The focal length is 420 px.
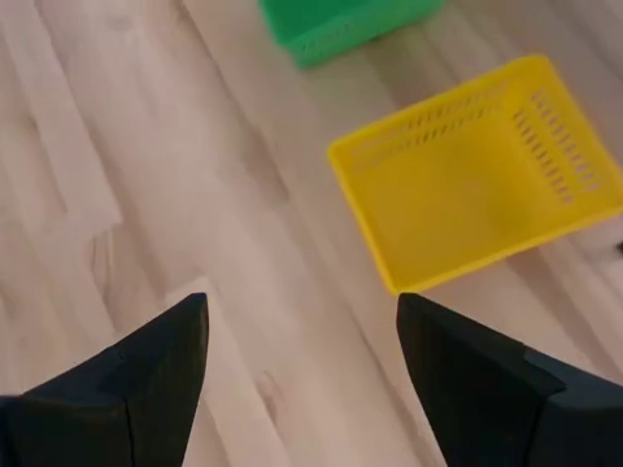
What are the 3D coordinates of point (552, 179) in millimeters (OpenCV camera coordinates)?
(170, -38, 317)

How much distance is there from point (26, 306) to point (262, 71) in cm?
30.0

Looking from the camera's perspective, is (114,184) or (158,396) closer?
(158,396)

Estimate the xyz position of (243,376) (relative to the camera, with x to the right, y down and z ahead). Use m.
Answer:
(-0.054, 0.112, 0.323)

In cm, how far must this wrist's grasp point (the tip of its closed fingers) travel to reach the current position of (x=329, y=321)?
22.2

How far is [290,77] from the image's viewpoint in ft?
1.213

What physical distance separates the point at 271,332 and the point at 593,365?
0.225 m

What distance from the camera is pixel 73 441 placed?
1.65 inches

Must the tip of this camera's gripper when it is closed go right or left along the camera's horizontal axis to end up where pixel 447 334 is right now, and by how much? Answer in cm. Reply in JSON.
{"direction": "right", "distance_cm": 2.7}

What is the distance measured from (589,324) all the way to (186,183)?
0.325 meters

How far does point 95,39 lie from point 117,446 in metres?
0.456

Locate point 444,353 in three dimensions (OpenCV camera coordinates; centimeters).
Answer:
(2.6, 2.4, 8.6)

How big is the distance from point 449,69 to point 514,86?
62 millimetres

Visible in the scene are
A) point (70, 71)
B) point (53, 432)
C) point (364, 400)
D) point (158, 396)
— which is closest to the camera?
point (53, 432)

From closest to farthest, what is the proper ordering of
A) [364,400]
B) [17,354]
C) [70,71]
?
[364,400] → [17,354] → [70,71]

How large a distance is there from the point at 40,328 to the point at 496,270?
379 mm

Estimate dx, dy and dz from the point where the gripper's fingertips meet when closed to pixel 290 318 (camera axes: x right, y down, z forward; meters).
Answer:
(-0.017, 0.047, 0.220)

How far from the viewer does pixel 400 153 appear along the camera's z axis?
1.093 ft

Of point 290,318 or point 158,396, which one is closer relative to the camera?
point 158,396

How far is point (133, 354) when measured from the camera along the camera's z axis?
6.7cm

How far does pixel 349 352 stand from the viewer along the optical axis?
0.320 metres

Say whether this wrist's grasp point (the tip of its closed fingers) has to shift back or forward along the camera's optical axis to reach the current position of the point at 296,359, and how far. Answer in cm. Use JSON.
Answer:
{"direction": "forward", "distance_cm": 21.3}

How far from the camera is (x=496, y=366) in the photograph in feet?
0.234

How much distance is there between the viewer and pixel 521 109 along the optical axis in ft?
1.052

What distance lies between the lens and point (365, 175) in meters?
0.339

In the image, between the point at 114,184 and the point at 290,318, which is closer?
the point at 290,318

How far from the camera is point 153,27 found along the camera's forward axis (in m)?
0.396
